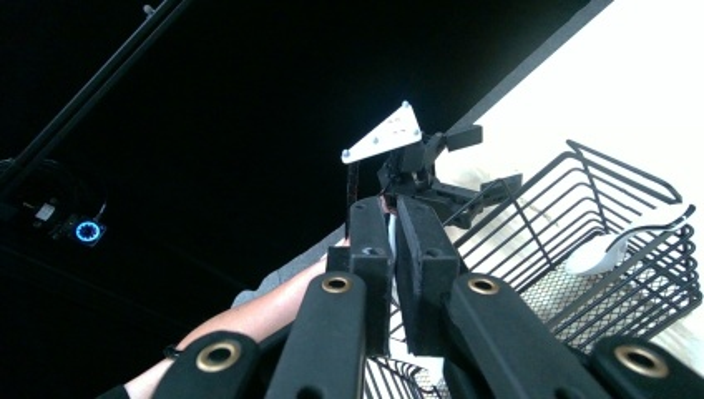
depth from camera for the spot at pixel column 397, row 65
Roughly 103 centimetres.
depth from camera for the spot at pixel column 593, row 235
Roughly 32 centimetres.
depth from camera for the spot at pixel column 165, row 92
Roughly 89 centimetres.
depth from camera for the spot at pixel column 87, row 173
Roughly 98 centimetres.
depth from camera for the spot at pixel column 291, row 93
Roughly 99 centimetres.
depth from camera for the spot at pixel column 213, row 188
Roughly 111 centimetres.
